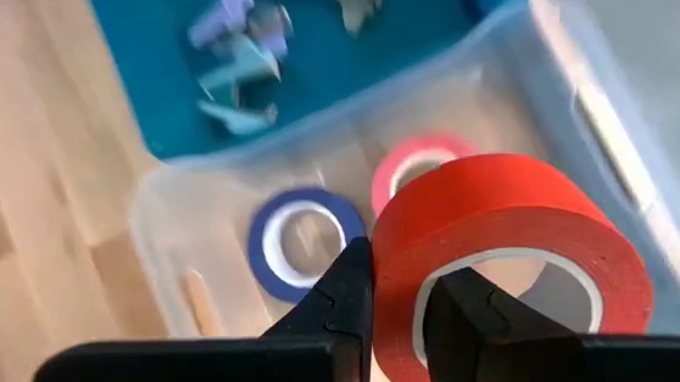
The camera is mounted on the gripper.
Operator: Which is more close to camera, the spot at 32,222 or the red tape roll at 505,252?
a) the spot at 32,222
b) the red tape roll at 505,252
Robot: b) the red tape roll at 505,252
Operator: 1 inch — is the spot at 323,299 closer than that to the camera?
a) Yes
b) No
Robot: b) No
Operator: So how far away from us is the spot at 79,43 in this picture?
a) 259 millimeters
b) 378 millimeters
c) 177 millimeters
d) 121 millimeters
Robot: a) 259 millimeters
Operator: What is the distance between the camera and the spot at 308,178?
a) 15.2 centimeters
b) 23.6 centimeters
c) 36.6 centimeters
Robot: b) 23.6 centimeters
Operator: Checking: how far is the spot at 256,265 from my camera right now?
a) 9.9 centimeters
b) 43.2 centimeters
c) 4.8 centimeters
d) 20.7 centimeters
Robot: d) 20.7 centimeters
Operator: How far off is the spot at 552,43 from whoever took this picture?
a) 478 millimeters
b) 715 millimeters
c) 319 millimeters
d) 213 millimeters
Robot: d) 213 millimeters
